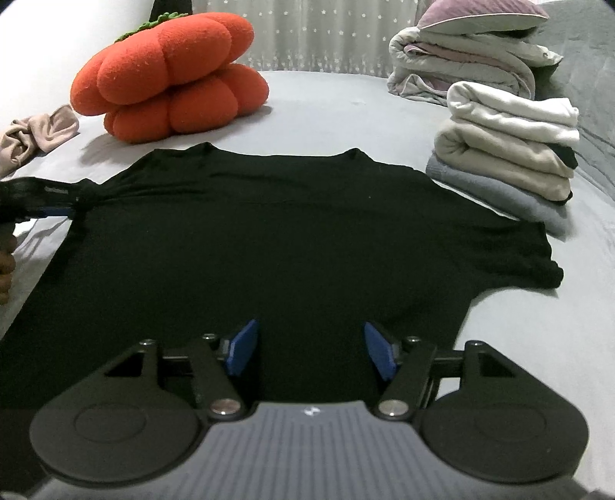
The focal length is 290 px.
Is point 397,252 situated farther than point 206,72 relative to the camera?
No

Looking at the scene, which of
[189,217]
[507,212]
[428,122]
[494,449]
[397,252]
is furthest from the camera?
[428,122]

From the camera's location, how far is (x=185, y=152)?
0.337 m

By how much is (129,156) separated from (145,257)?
290 millimetres

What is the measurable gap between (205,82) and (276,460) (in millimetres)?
523

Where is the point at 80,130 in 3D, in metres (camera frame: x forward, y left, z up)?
(0.577, 0.678, 0.368)

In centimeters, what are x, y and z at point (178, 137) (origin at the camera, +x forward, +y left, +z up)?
(42.5, 22.7, 20.4)

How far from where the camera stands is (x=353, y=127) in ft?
1.490

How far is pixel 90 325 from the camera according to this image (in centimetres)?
14.5

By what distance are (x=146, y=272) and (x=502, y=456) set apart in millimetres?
219

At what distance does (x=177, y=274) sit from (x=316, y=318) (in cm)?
10.2

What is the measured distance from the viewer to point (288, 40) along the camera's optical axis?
1.758 metres

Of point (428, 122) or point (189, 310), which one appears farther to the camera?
point (428, 122)

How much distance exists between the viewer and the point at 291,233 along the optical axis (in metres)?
0.222

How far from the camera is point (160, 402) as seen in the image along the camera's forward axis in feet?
0.173

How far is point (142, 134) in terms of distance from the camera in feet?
1.305

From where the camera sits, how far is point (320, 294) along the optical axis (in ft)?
0.576

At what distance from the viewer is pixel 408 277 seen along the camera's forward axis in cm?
18.5

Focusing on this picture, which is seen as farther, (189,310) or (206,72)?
(206,72)

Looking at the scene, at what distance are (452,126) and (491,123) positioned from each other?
47 mm

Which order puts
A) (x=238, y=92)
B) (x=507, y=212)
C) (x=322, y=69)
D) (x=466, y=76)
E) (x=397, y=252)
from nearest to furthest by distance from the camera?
(x=397, y=252), (x=507, y=212), (x=238, y=92), (x=466, y=76), (x=322, y=69)

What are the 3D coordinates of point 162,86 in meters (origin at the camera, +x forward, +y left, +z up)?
(0.345, 0.232, 0.264)

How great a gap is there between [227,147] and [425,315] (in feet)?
1.115
